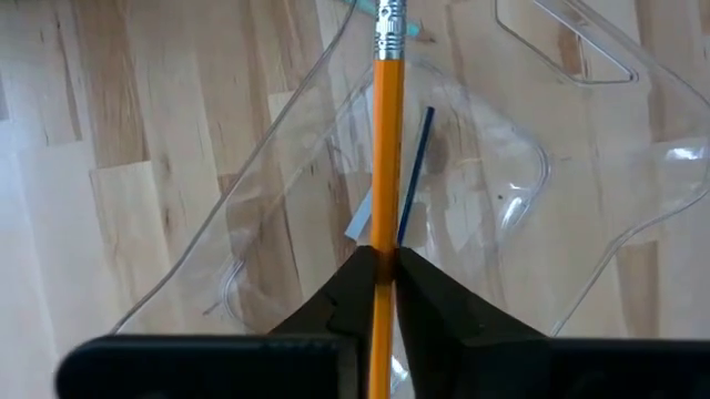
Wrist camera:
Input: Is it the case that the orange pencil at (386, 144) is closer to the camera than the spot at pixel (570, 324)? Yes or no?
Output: yes
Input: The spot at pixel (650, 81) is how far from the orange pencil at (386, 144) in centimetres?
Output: 27
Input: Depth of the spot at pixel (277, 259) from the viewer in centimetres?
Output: 26
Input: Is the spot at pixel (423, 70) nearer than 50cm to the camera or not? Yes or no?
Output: yes
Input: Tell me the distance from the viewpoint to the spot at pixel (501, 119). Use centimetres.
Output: 25
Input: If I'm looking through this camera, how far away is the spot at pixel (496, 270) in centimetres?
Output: 26
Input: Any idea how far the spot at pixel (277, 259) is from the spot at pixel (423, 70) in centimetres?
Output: 17
